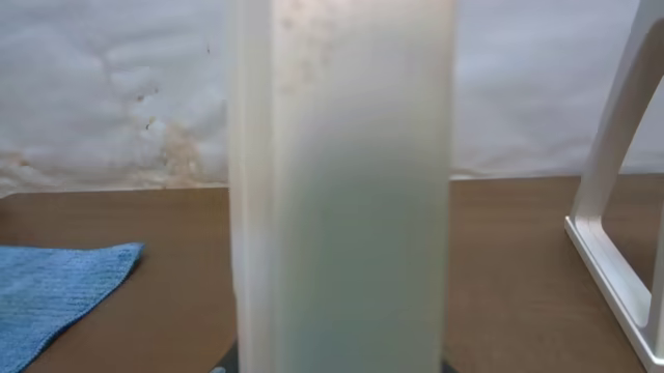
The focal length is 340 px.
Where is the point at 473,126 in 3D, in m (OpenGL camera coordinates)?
(0.192, 0.084, -0.455)

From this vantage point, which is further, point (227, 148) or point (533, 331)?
point (227, 148)

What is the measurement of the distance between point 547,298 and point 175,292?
1.121 feet

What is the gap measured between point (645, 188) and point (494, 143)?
0.565 ft

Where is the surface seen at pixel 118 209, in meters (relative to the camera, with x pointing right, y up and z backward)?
(-0.340, -0.033, -0.542)

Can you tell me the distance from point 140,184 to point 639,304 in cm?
68.7

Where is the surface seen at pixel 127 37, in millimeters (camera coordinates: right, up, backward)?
(-309, 230, -511)

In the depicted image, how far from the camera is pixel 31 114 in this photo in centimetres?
60.7

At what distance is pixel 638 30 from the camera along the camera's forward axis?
0.741 ft

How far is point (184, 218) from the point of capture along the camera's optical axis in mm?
485

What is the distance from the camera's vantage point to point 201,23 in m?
0.478

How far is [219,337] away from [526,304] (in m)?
0.255

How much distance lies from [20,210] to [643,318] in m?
0.849

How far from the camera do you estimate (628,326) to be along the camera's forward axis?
0.236 meters

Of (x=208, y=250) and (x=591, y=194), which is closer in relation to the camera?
(x=591, y=194)

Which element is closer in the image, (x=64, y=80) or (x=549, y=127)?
(x=549, y=127)

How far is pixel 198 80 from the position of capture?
0.512m

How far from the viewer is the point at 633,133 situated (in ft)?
0.856

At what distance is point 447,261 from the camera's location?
0.333 m

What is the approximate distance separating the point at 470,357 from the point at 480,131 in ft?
1.022

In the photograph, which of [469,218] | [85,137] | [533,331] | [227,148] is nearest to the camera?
[533,331]

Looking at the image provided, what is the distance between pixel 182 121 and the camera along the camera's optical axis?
0.545 metres

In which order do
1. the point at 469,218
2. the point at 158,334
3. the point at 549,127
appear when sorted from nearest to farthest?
the point at 158,334 < the point at 469,218 < the point at 549,127
